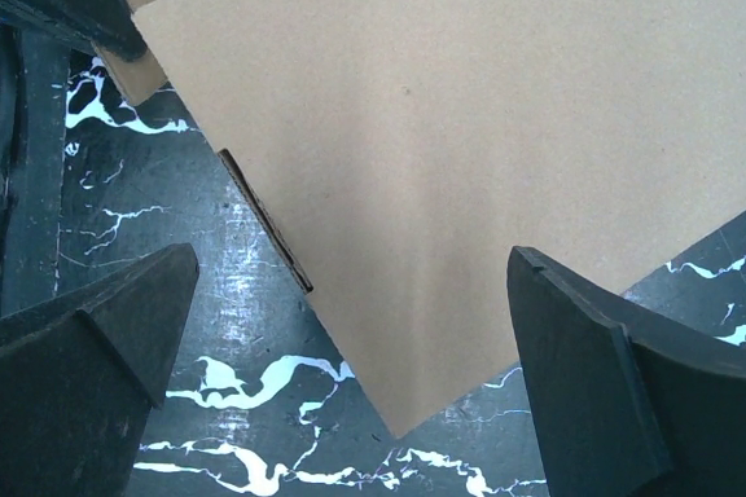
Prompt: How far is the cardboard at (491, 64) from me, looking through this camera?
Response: about 204 millimeters

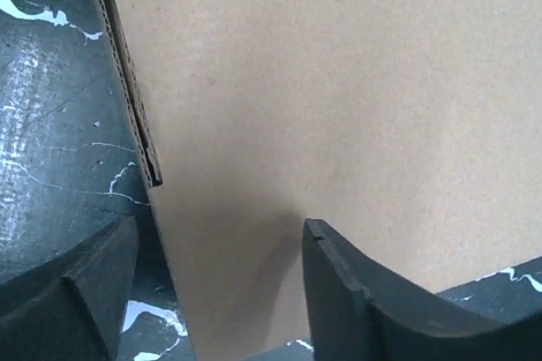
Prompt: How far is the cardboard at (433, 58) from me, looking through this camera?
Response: about 158 millimeters

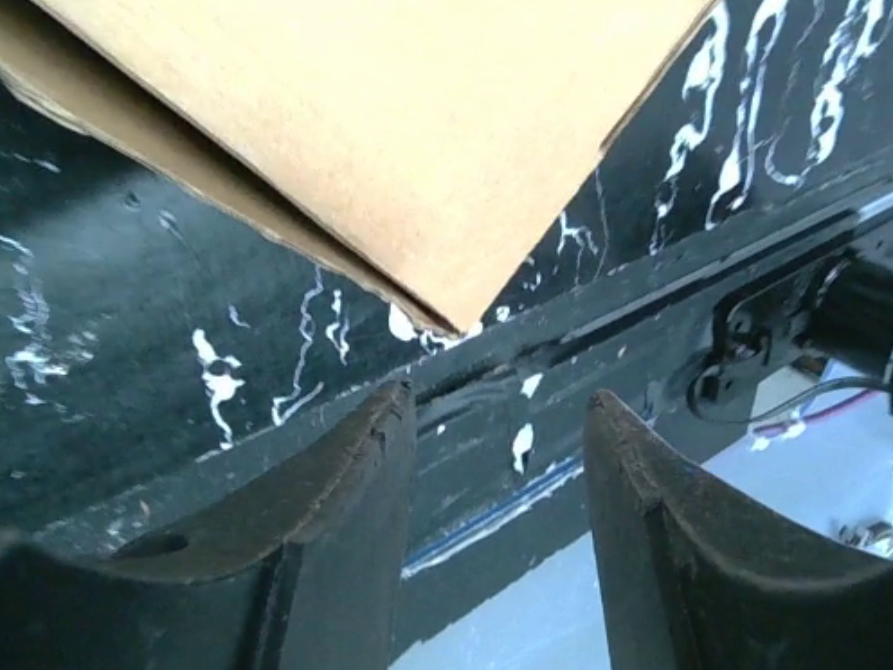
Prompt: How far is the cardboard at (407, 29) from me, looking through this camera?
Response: about 156 millimeters

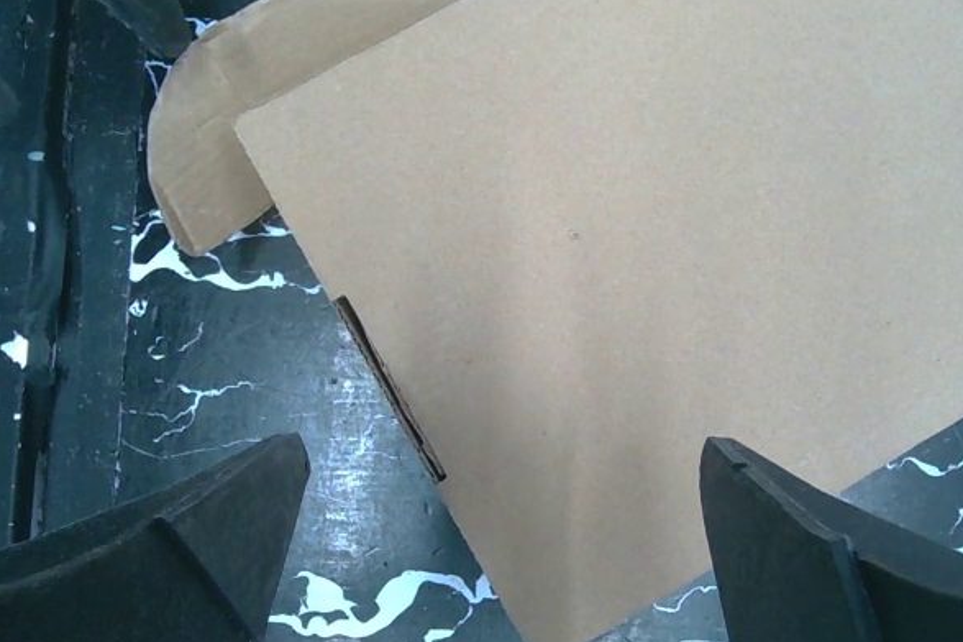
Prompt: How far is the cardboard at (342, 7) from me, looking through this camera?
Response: about 224 millimeters

